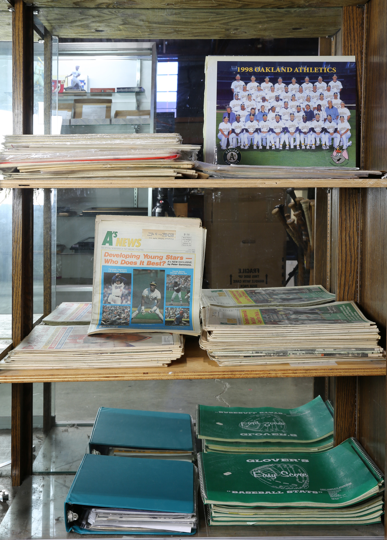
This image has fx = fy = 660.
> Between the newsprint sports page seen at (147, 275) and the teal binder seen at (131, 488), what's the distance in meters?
0.47
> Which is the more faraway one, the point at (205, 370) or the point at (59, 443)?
point at (59, 443)
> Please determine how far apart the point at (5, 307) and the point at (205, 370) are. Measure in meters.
0.56
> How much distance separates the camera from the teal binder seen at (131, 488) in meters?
1.42
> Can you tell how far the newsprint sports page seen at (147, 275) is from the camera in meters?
1.50
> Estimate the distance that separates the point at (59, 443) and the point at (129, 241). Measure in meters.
0.57
